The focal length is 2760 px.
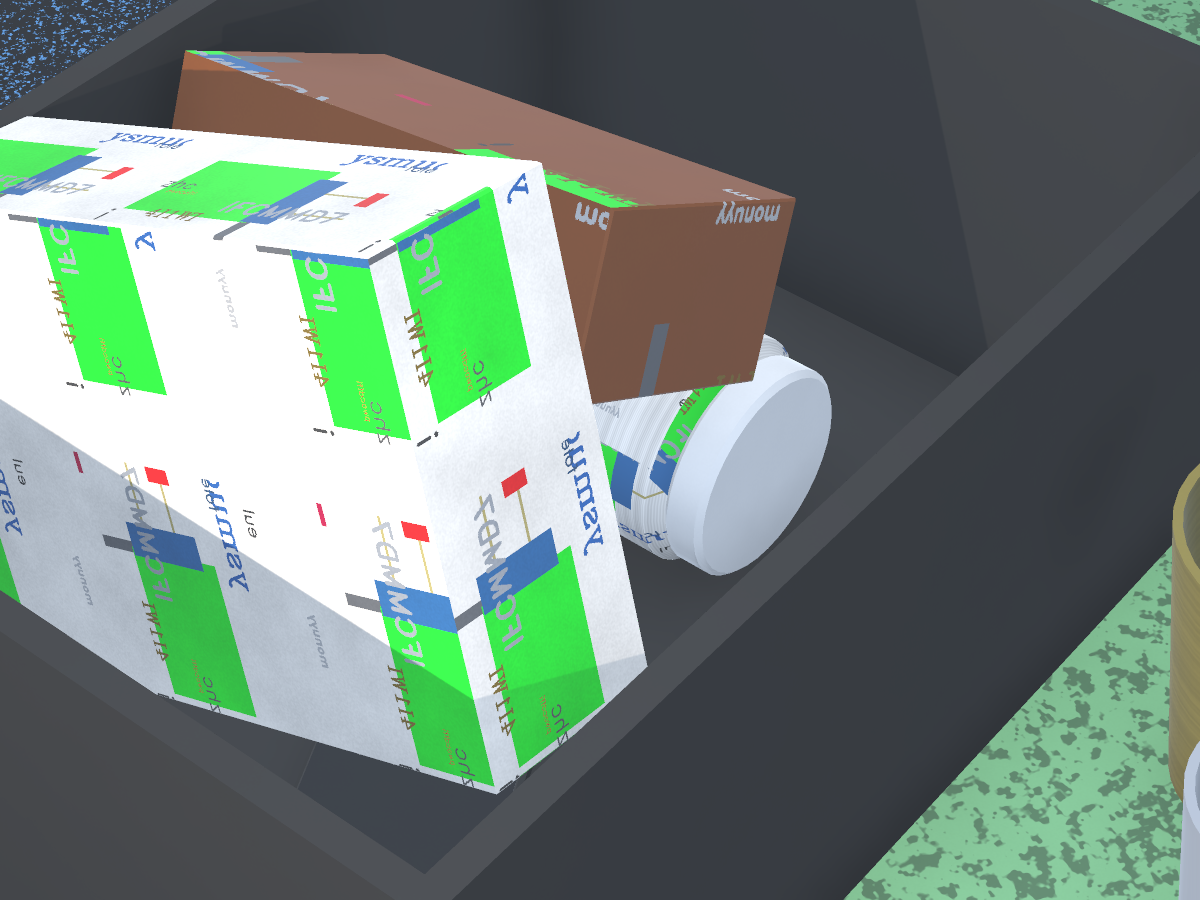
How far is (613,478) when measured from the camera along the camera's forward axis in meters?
0.883

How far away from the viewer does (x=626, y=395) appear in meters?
0.796

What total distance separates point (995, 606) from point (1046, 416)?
0.068 metres

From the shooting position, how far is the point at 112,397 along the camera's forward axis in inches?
29.35

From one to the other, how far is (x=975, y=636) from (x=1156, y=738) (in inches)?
3.65

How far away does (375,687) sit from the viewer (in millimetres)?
724

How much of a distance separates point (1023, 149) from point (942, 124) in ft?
0.105

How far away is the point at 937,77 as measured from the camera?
36.14 inches

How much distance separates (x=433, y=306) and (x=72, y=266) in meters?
0.118

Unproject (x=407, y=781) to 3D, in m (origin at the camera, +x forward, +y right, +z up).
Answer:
(0.844, -0.059, -0.101)

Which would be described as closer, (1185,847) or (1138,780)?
(1185,847)

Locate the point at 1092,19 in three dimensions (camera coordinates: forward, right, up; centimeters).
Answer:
(86.3, 15.4, 13.5)

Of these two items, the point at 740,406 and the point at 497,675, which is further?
the point at 740,406

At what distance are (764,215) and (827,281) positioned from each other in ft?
0.627

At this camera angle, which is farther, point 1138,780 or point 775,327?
point 775,327

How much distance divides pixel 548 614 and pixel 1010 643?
190mm

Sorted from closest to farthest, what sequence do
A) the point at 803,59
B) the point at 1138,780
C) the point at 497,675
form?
the point at 497,675, the point at 1138,780, the point at 803,59

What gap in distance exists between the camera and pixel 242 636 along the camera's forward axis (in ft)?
2.477

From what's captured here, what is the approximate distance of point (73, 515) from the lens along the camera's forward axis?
2.574ft

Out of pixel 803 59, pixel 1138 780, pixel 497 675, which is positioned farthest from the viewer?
pixel 803 59

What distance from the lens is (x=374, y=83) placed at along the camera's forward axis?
0.867 metres

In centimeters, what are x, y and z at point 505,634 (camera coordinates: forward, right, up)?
(70.4, -2.4, -4.7)

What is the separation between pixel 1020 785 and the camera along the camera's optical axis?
85.7 centimetres
